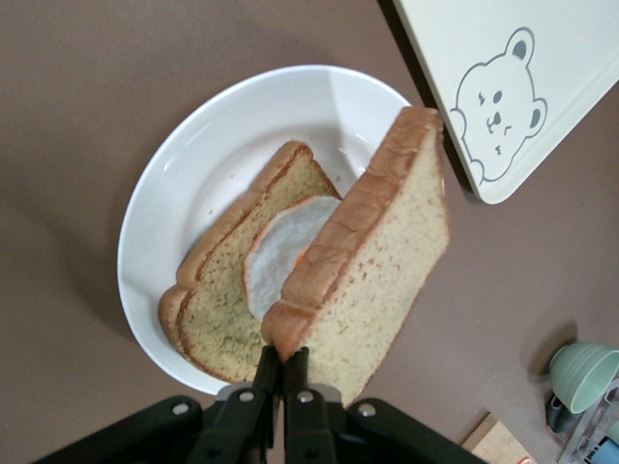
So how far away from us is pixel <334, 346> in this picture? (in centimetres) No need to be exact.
It's 17 centimetres away.

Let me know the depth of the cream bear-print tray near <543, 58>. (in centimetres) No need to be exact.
Estimated at 32 centimetres.

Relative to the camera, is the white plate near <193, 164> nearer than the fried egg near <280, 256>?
yes

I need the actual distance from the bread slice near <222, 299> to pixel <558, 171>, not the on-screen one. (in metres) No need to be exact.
Straight line: 0.39 metres.

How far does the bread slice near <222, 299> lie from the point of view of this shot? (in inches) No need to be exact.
Maybe 9 inches.

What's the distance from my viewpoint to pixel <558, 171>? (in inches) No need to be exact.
Pixel <558, 171> sits about 16 inches away.

